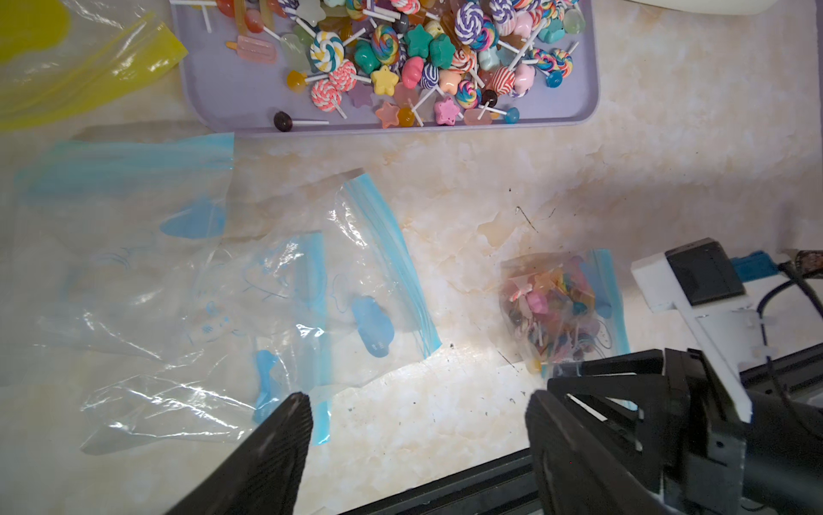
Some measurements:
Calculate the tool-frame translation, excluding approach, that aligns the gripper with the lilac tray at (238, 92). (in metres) The alignment correction needed for the lilac tray at (238, 92) in the gripper frame is 0.137 metres to the left and 0.089 metres up.
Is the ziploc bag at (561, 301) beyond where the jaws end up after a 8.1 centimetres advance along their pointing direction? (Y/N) Y.
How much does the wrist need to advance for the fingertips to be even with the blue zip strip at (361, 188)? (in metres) The blue zip strip at (361, 188) is 0.184 metres ahead.
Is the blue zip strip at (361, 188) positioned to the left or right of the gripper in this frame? Left, no doubt.
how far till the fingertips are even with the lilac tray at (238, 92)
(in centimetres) Still 19.1 centimetres.
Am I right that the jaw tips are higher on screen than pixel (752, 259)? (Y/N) N.
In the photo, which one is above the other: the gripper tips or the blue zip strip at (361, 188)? In the photo, the blue zip strip at (361, 188) is above the gripper tips.
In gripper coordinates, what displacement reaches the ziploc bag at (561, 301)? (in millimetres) The fingertips will meet the ziploc bag at (561, 301) after a gripper-frame move of 156 millimetres to the right, 94 millimetres down and 184 millimetres forward.
